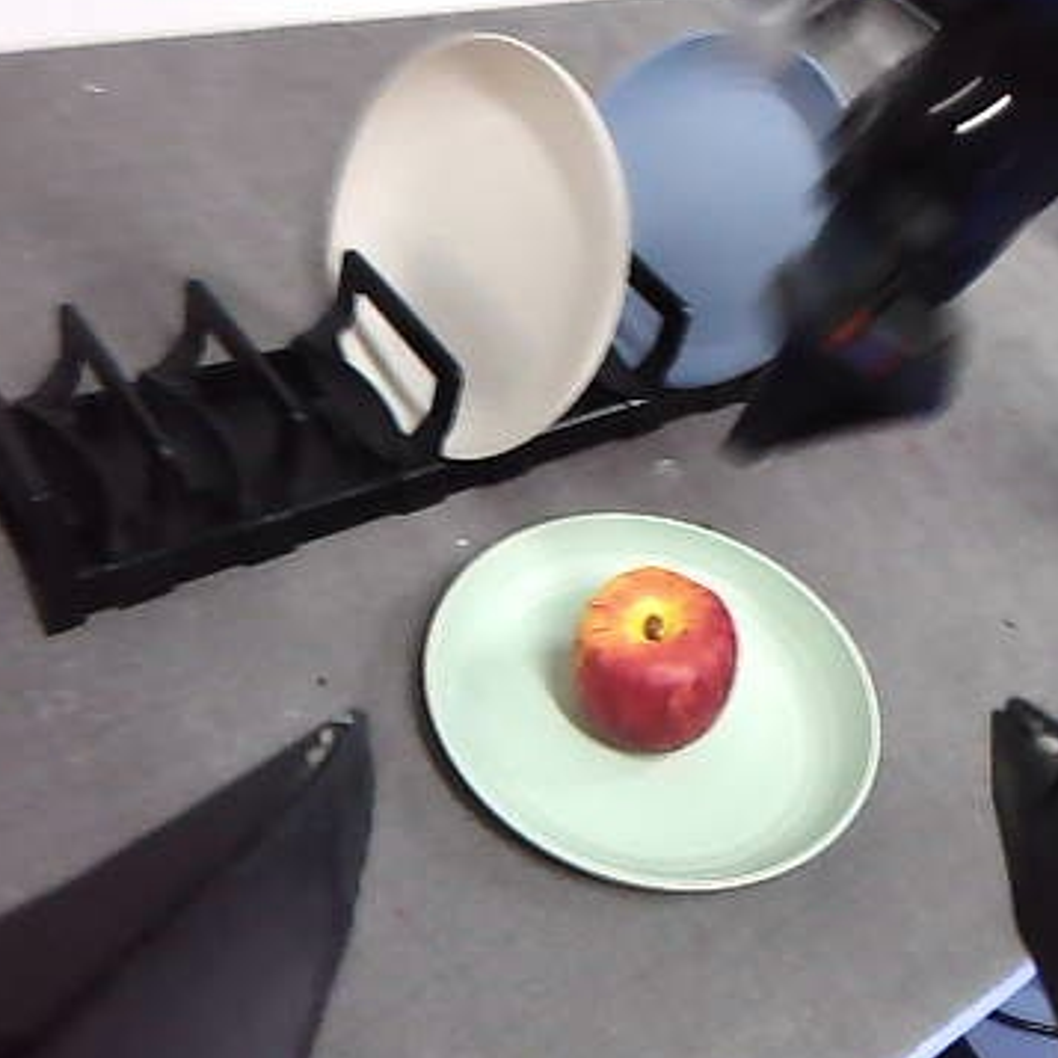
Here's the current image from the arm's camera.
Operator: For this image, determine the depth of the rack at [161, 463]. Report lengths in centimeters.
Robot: The rack at [161, 463] sits about 61.1 centimeters away.
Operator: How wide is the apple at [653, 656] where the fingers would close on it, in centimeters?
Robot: Somewhere near 6.7 centimeters.
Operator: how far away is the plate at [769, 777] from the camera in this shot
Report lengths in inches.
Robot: I'd say 22.9 inches.
